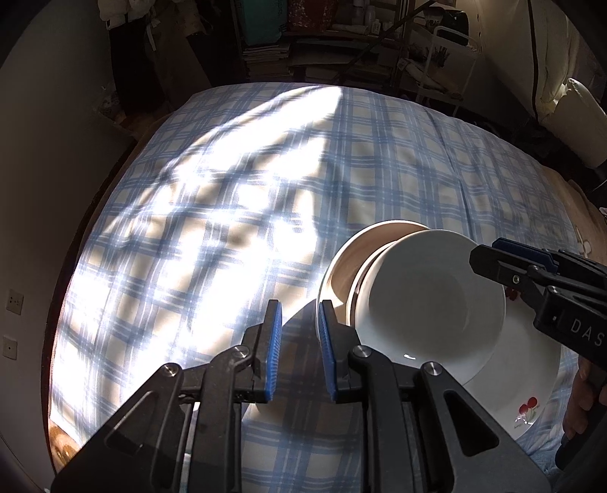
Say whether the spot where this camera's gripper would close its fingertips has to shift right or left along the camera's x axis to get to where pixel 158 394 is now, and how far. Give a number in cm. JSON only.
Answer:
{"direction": "left", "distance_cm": 4.3}

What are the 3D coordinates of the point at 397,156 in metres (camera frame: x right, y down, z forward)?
(0.126, -0.118, 0.270)

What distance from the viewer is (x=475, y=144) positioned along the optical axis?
0.989 feet

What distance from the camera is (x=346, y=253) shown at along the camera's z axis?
0.16 meters

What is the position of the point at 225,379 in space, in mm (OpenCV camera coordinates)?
(-23, 41, 61)

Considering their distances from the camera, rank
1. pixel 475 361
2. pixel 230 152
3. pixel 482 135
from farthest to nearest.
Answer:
1. pixel 482 135
2. pixel 230 152
3. pixel 475 361

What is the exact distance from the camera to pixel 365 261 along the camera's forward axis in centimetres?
15.6

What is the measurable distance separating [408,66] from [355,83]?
282mm

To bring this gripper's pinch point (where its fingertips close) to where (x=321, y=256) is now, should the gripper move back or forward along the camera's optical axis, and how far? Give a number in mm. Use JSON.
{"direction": "forward", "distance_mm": 89}

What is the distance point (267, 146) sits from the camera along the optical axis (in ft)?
0.93

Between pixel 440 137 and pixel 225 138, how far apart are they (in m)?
0.34

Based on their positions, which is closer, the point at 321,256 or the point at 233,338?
the point at 233,338

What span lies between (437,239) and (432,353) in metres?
0.08

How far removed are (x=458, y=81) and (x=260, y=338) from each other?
1.04 metres

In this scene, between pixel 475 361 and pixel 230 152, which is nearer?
pixel 475 361

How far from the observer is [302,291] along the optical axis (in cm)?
20.7

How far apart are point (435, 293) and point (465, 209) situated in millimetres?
169

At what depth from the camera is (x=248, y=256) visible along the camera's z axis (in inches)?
8.63

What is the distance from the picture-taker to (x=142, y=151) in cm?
34.0

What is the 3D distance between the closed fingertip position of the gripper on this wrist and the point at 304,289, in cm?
7.7

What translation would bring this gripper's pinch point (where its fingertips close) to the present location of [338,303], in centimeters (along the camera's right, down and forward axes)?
(2.5, 0.2, 1.7)

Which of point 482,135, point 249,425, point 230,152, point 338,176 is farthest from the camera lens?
point 482,135

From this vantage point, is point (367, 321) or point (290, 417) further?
point (290, 417)

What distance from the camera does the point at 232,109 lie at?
33.7 cm

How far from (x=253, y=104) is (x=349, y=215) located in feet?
0.89

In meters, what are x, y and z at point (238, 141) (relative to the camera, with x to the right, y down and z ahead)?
(-0.085, -0.145, 0.291)

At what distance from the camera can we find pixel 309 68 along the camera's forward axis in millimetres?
781
